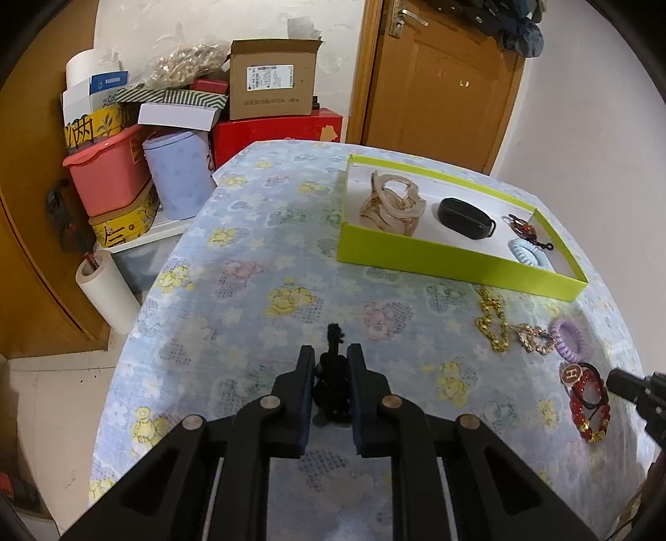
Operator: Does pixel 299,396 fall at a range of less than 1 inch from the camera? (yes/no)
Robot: no
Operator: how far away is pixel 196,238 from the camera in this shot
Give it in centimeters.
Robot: about 19.3 centimeters
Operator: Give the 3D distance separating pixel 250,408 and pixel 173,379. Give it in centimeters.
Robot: about 7.8 centimeters
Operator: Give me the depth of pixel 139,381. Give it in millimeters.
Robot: about 109 millimeters
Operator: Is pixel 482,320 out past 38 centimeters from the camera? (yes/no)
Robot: no
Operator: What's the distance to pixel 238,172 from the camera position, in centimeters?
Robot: about 28.2 centimeters
